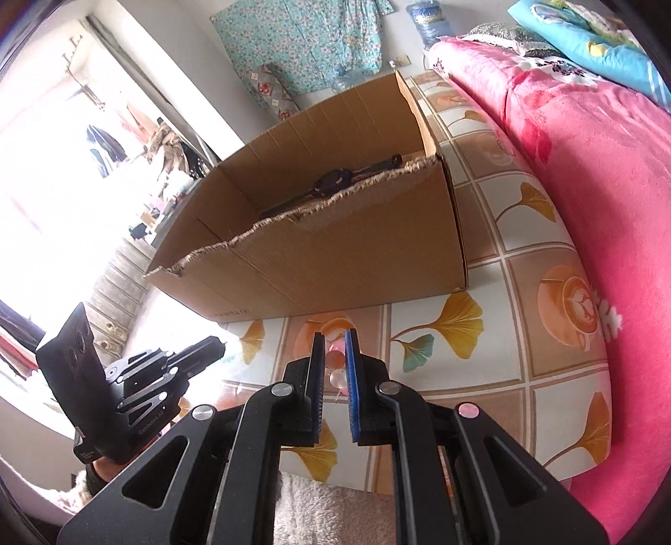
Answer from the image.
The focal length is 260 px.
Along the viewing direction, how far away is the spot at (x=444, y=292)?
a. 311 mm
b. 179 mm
b
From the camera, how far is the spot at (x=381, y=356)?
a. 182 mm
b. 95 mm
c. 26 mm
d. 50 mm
a
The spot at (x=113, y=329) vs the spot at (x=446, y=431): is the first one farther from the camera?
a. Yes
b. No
a
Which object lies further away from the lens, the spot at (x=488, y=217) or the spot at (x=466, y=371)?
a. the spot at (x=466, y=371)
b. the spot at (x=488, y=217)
b
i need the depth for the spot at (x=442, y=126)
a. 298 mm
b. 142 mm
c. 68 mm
a
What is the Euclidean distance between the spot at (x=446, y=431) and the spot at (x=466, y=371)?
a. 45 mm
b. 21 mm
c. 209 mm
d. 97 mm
d
